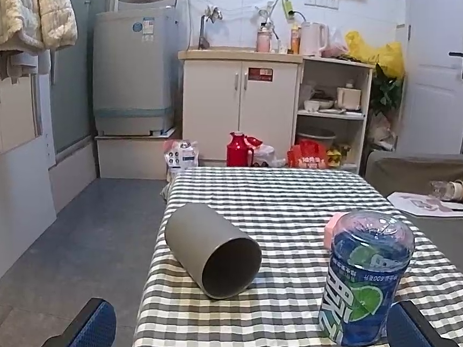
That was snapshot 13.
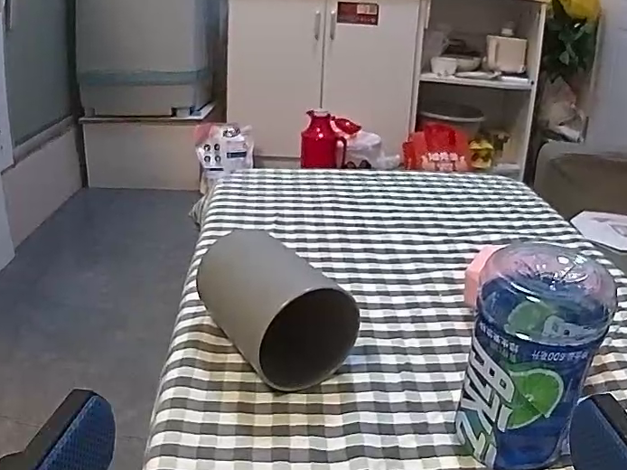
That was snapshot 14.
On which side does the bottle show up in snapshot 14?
right
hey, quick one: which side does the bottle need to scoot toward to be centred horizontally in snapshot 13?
left
